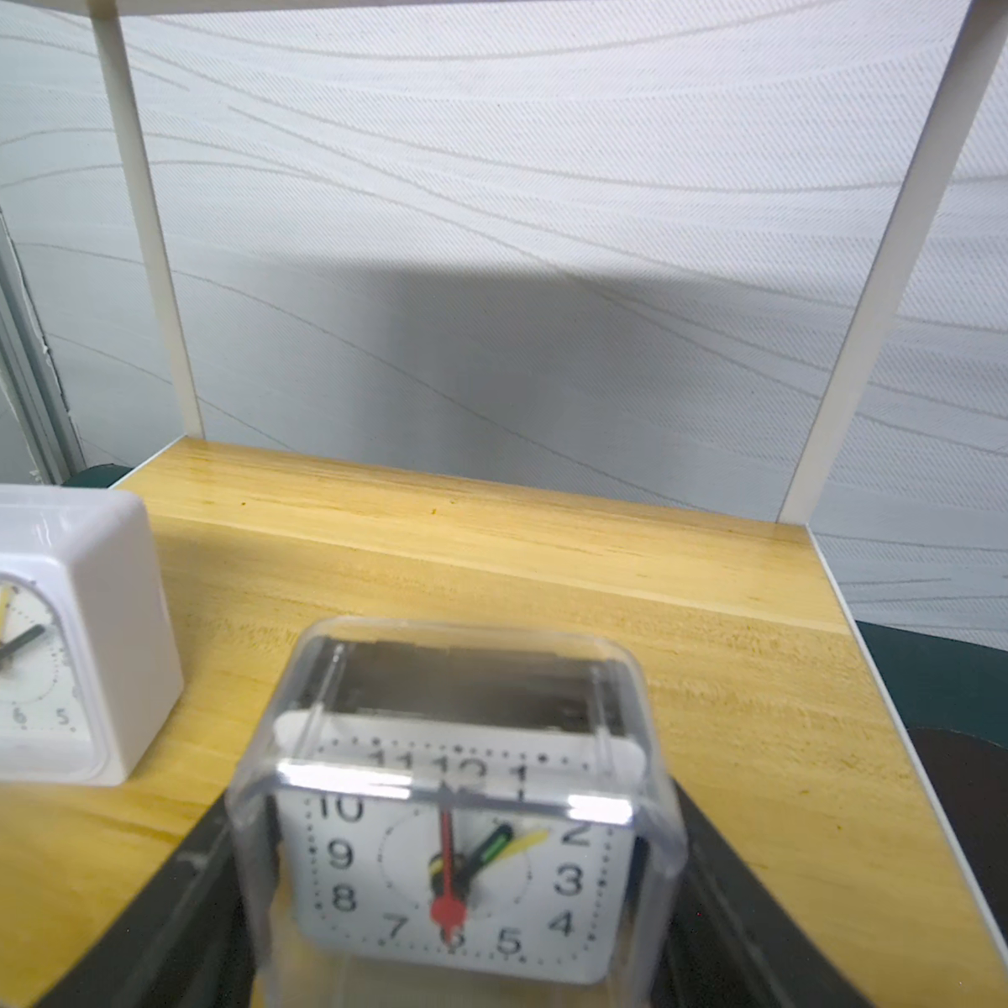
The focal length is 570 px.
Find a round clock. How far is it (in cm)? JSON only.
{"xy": [460, 842], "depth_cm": 7.9}
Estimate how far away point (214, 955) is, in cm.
7.8
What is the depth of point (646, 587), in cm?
19.5
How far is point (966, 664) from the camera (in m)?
0.408
